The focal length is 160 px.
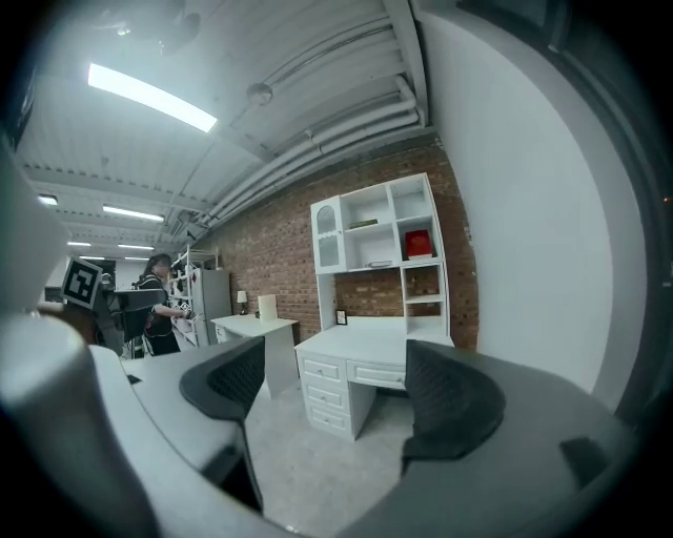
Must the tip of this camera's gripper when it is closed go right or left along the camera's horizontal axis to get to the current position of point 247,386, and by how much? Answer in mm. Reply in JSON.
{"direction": "left", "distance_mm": 37}

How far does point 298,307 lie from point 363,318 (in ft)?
2.79

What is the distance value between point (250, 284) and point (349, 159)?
2.25 metres

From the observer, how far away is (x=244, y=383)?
0.06 m

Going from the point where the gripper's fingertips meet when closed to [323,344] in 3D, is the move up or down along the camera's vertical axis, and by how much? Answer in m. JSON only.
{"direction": "down", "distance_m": 0.521}

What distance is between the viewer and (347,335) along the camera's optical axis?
47.15 inches

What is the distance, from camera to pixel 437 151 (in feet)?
3.89

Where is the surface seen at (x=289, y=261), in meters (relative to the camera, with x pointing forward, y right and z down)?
(1.959, -0.564, -0.039)

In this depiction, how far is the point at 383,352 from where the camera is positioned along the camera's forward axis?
2.799 ft

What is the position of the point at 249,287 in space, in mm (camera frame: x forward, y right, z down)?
(2349, -1349, 370)

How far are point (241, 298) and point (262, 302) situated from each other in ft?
2.24

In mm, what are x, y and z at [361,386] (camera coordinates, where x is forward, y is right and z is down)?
(990, 195, 893)

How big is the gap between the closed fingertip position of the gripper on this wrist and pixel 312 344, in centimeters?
112.3

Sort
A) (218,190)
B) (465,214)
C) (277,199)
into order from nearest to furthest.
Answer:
1. (465,214)
2. (277,199)
3. (218,190)

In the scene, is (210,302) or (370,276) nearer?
(370,276)

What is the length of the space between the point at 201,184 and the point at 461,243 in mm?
3642

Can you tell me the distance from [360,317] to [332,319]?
10.78 inches

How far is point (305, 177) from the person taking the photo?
1.91m

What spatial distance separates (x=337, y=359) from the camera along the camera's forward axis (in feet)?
2.89

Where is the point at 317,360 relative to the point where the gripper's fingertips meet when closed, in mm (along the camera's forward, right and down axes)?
(841, -108, 582)

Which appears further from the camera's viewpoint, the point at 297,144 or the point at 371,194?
the point at 297,144

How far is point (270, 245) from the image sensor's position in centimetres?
214.1

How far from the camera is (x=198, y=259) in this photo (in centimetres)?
295.5

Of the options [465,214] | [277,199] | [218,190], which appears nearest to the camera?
[465,214]

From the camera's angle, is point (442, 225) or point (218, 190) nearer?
point (442, 225)

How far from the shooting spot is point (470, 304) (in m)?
1.07

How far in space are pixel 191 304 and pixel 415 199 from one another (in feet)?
12.27
